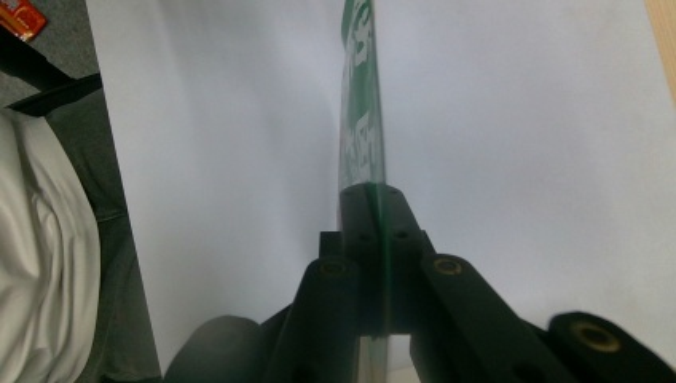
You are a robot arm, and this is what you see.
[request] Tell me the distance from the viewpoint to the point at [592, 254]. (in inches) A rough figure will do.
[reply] 12
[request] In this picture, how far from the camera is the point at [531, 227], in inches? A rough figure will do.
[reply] 12
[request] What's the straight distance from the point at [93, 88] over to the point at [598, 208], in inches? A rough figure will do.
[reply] 27
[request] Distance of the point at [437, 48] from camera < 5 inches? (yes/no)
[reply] No.
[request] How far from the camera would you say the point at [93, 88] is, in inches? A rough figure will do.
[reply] 22
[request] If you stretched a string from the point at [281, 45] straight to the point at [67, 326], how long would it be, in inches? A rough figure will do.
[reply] 16
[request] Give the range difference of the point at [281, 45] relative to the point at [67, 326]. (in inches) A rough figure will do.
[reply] -3
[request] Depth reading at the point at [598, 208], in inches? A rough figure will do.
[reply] 12
